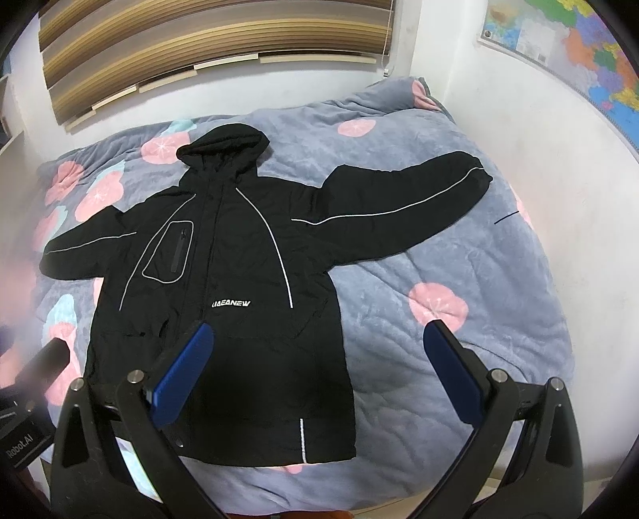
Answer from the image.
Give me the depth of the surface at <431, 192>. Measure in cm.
45.1
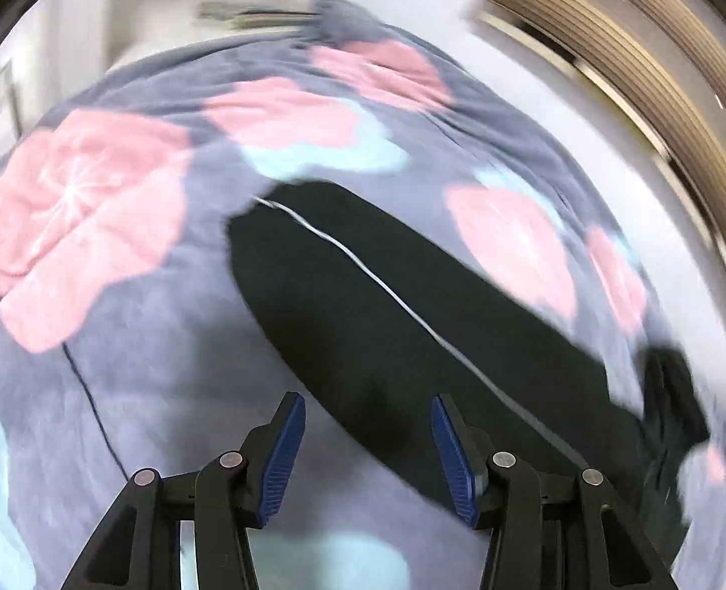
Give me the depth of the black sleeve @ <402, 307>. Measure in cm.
24.5
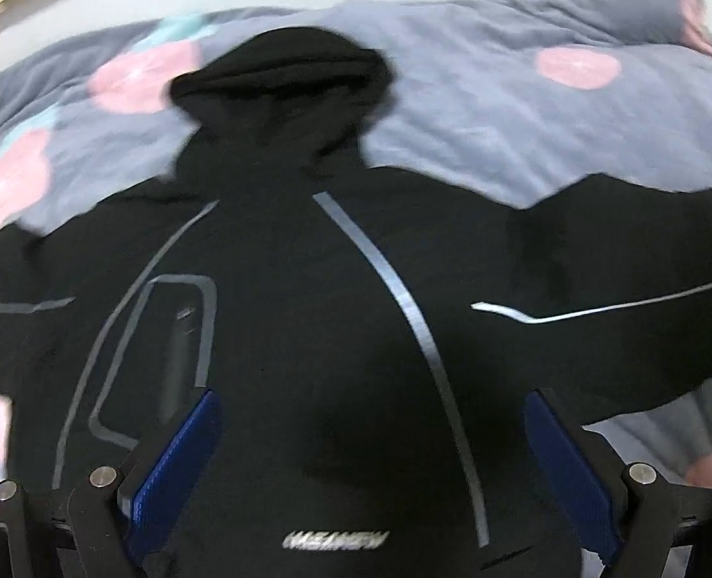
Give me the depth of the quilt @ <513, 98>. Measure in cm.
45.7
